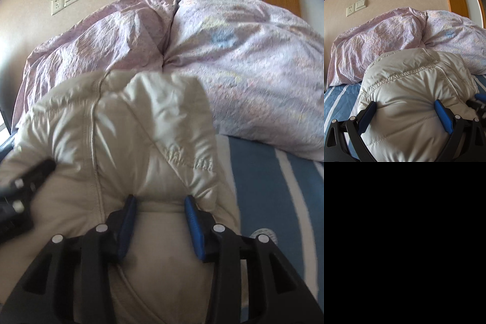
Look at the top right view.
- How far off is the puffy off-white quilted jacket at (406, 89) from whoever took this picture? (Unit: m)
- The camera is 0.11 meters from the puffy off-white quilted jacket at (406, 89).
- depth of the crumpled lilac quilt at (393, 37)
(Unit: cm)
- About 26 centimeters from the camera.
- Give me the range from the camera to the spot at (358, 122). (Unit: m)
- The depth is 0.06 meters.
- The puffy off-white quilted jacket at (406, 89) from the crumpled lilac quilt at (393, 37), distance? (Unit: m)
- Around 0.24 meters, point to point.
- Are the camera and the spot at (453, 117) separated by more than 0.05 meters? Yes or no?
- yes
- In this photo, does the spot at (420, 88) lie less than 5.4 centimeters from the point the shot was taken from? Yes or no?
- no
